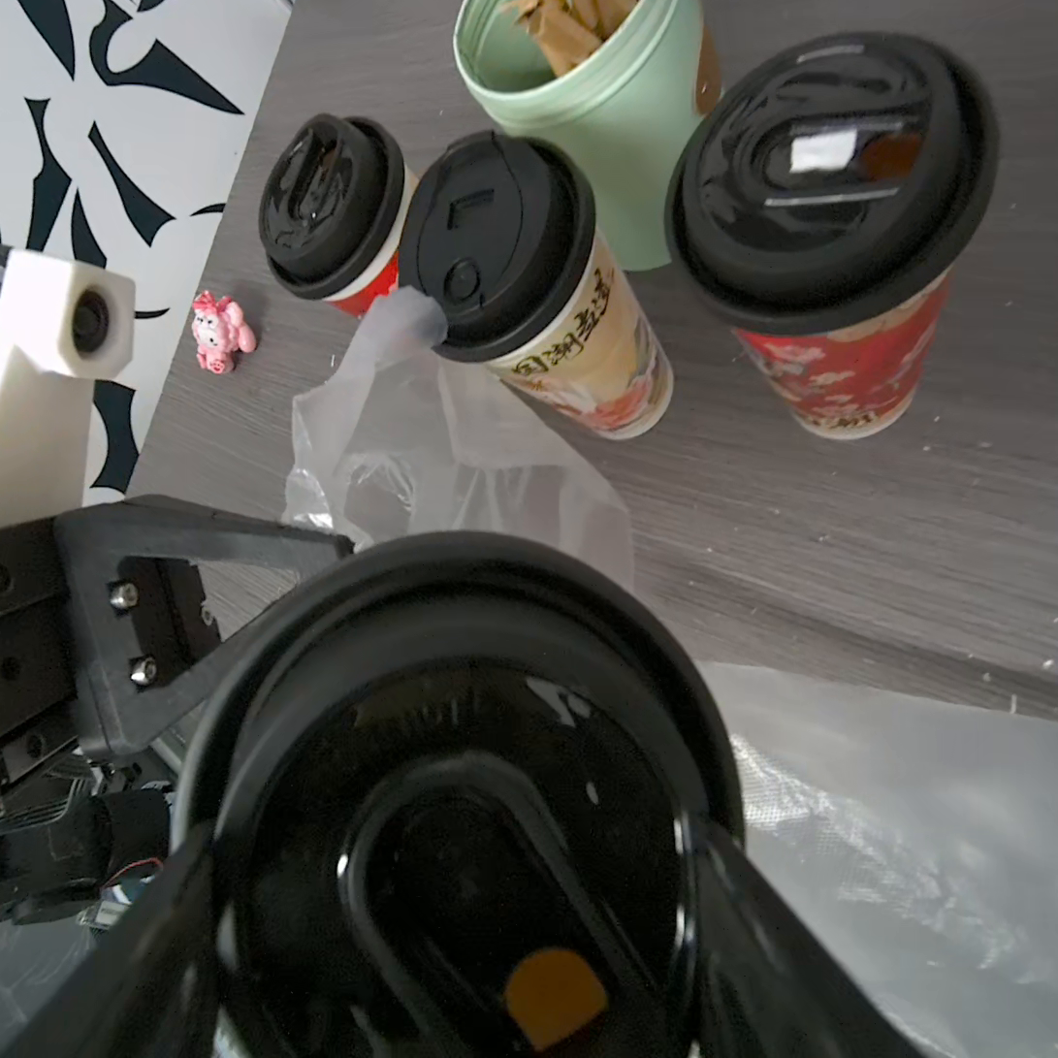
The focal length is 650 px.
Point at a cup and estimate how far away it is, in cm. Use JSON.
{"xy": [836, 175], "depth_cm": 18.3}
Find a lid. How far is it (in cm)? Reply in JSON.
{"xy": [499, 223], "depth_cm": 24.6}
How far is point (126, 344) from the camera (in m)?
0.212
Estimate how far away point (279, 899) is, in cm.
8.8
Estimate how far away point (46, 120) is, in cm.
62.3
